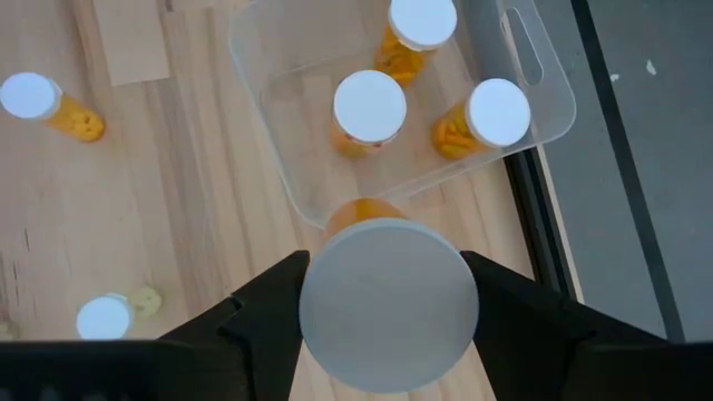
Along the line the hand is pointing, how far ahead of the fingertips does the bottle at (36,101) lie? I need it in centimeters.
About 10.9 centimeters

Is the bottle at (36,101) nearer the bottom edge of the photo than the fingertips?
No

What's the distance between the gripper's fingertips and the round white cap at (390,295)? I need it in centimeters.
About 2.4 centimeters

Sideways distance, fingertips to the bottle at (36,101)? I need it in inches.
Left 7.4 inches

